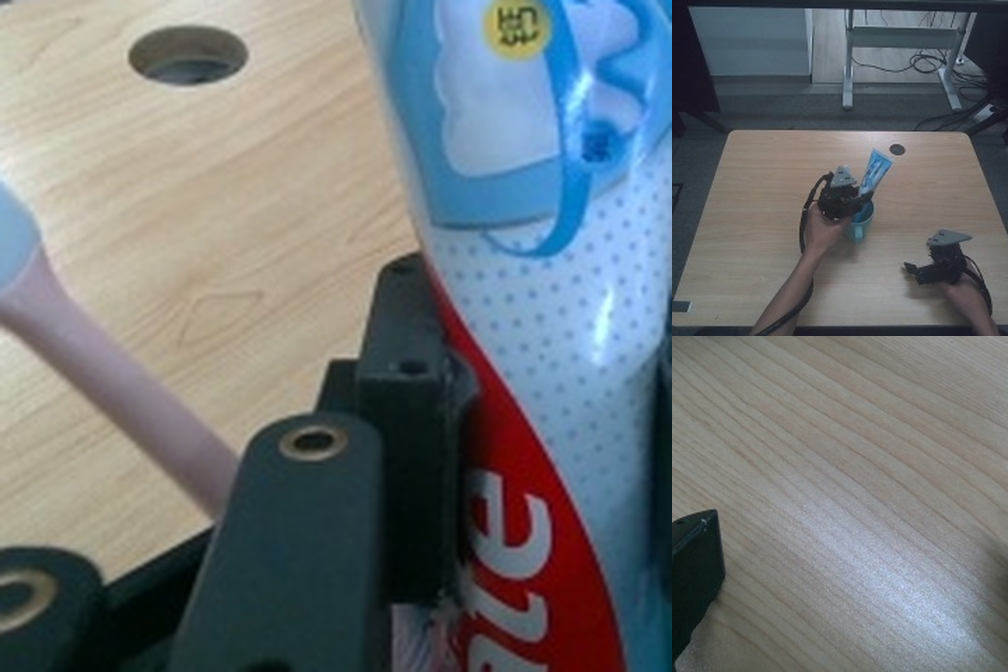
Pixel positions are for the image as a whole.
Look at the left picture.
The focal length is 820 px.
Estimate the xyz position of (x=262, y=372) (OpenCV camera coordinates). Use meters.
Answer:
(-0.021, 0.011, 0.253)

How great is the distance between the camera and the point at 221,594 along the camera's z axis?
0.06 meters

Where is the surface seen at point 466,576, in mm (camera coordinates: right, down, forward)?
(14, 26, 87)

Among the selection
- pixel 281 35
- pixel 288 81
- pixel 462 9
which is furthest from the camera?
pixel 281 35

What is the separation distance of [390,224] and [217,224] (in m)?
0.06

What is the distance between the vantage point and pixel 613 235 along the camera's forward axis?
0.253ft

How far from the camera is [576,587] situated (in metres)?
0.08

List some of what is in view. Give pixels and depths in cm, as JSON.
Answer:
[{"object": "tube", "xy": [552, 259], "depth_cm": 7.7}]

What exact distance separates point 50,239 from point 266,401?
0.10m

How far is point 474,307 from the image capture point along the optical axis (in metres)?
0.08

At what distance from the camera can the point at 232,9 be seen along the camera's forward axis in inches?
15.65

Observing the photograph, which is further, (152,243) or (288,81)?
(288,81)

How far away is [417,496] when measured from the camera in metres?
0.08

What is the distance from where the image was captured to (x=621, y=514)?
0.08 meters

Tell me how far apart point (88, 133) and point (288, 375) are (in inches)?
5.59

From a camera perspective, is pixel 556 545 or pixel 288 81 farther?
pixel 288 81

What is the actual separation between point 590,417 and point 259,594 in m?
0.04

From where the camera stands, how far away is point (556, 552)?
3.19 inches
